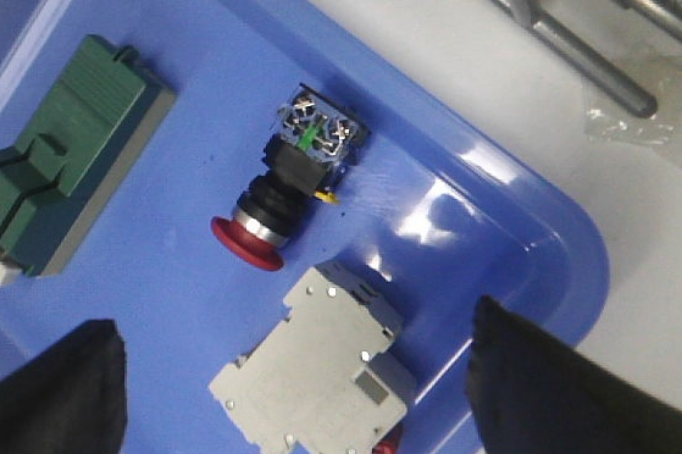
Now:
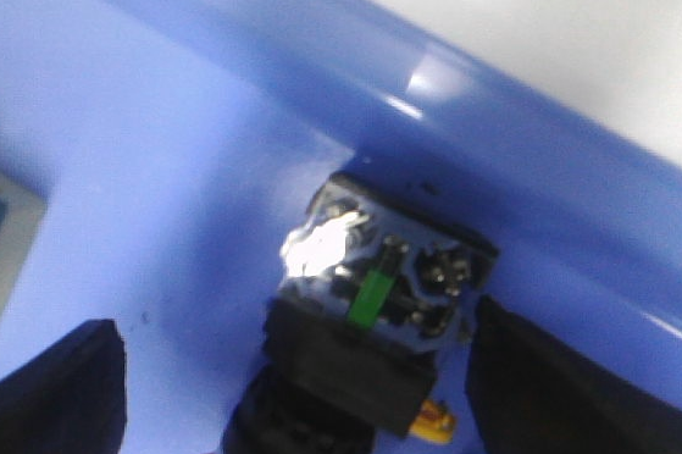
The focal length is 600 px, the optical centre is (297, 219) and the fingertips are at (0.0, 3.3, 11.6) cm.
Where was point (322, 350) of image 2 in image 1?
[285, 153]
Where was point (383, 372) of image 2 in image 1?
[308, 166]
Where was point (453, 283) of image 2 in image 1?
[342, 135]
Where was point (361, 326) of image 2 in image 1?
[302, 148]
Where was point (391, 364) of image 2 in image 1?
[311, 163]
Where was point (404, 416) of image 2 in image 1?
[314, 185]
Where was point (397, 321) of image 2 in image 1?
[317, 148]
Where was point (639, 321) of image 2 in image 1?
[424, 172]
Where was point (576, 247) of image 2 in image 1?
[403, 137]
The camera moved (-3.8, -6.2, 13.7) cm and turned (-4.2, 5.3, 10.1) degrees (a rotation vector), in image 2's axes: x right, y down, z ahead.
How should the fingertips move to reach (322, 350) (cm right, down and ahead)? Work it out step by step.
Same point in image 1: (285, 153)
Lens distortion: small
Without the rotation = (285, 153) rotated by (4.2, -5.3, -10.1) degrees = (213, 116)
Shift in y = 116 - 350 = -234 px
Pixels from centre = 116 - 219 = -103 px
Depth = (focal length * move down - pixels from centre * move ahead) / shift = (600 * (-6.2) - (-103) * 13.7) / (-234) = (-3720 - (-1411.1)) / (-234) = -2308.9 / (-234) = 9.9 cm
Right of the camera = (x - centre x) * depth / focal length = (322 - 297) * 9.9 / 600 = 0.4 cm
Down from the camera = (y - centre y) * depth / focal length = (350 - 219) * 9.9 / 600 = 2.2 cm
From the fingertips = (right, down, depth) - fingertips = (0.4, 2.2, 9.9) - (0.0, 3.3, 11.6) = (0.4, -1.1, -1.7) cm
Is that point where the fingertips would close? maybe
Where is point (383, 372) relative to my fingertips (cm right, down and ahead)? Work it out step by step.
Same point in image 1: (308, 166)
Lens distortion: small
Without the rotation = (308, 166) rotated by (4.2, -5.3, -10.1) degrees = (239, 125)
Shift in y = 125 - 372 = -247 px
Pixels from centre = 125 - 219 = -94 px
Depth = (focal length * move down - pixels from centre * move ahead) / shift = (600 * (-6.2) - (-94) * 13.7) / (-247) = (-3720 - (-1287.8)) / (-247) = -2432.2 / (-247) = 9.8 cm
Right of the camera = (x - centre x) * depth / focal length = (383 - 297) * 9.8 / 600 = 1.4 cm
Down from the camera = (y - centre y) * depth / focal length = (372 - 219) * 9.8 / 600 = 2.5 cm
From the fingertips = (right, down, depth) - fingertips = (1.4, 2.5, 9.8) - (0.0, 3.3, 11.6) = (1.4, -0.8, -1.8) cm
Is that point where the fingertips would close? maybe
